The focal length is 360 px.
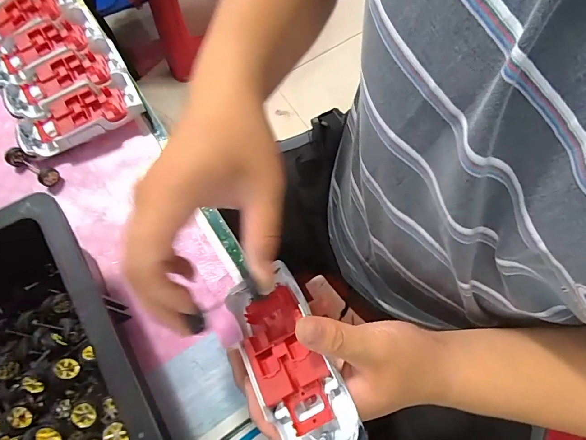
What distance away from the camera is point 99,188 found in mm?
386

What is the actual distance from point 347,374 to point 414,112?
7.02 inches

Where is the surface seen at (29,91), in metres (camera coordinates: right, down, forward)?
(-0.288, -0.140, 0.396)

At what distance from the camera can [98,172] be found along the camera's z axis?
1.286ft

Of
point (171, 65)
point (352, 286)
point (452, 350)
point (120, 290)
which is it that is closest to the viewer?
point (452, 350)

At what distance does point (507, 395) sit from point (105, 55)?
516 millimetres

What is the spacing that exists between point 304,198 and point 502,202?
0.898 ft

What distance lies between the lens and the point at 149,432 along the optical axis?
23.5 cm

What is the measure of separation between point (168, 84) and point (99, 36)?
91.4 cm

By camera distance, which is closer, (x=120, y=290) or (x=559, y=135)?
(x=559, y=135)

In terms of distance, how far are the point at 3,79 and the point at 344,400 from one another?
0.48m

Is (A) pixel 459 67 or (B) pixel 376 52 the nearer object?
(A) pixel 459 67

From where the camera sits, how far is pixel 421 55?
20.8 centimetres

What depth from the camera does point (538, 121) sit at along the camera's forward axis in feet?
0.61

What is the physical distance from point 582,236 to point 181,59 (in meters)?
1.31

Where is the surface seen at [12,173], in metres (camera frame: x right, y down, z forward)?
(-0.296, -0.049, 0.381)

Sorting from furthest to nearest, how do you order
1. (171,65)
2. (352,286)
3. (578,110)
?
(171,65) → (352,286) → (578,110)

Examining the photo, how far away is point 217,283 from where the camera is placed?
1.168 ft

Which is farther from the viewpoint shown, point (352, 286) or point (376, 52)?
point (352, 286)

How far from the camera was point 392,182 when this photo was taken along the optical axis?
0.932ft

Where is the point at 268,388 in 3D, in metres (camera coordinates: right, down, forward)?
(-0.016, 0.110, 0.236)

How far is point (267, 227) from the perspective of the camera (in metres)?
0.22

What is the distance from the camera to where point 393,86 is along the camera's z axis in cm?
23.5
